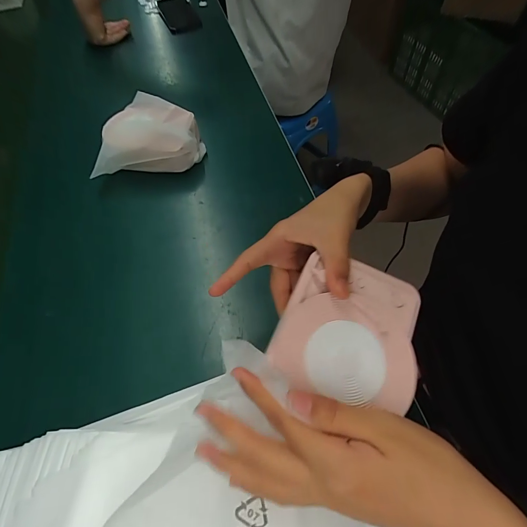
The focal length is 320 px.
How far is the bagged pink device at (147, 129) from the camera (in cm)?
51.7
